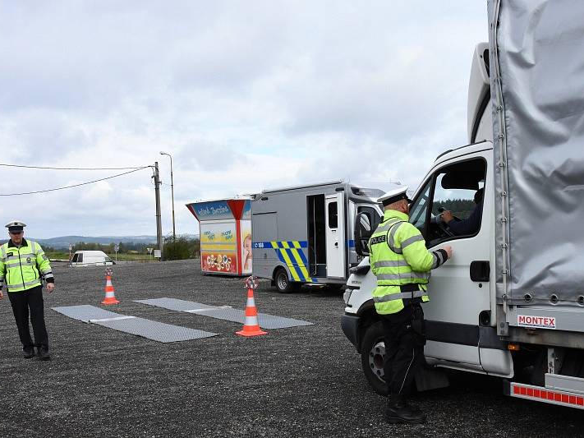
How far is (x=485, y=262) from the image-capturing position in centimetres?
482

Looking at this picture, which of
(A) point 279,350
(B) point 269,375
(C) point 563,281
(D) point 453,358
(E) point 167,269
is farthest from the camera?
(E) point 167,269

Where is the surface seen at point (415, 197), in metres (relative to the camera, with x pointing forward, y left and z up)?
(5.73, -1.14, 0.20)

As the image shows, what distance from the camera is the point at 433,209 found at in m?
5.55

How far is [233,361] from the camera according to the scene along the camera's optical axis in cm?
773

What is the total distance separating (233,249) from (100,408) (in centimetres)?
1606

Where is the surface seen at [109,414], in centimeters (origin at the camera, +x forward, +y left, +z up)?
(570, 165, -177)

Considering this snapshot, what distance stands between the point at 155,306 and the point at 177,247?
1051 inches

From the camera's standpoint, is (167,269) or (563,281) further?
(167,269)

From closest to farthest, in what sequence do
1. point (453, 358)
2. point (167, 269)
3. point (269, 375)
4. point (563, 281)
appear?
point (563, 281) < point (453, 358) < point (269, 375) < point (167, 269)

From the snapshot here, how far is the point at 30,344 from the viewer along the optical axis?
841 centimetres

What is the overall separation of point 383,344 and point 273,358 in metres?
2.45

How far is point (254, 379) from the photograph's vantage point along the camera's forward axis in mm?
6811

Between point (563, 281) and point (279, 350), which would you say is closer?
point (563, 281)

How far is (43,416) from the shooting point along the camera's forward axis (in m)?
5.71

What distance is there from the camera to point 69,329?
35.7 feet

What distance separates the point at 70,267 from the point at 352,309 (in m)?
32.2

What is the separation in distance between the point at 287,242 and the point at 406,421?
35.8 ft

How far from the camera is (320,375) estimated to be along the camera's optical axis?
6831 mm

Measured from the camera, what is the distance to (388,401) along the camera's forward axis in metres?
5.14

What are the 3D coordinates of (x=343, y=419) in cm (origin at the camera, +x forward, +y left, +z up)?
(530, -44, -170)

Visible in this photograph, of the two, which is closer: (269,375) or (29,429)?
(29,429)

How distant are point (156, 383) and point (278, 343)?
245 centimetres
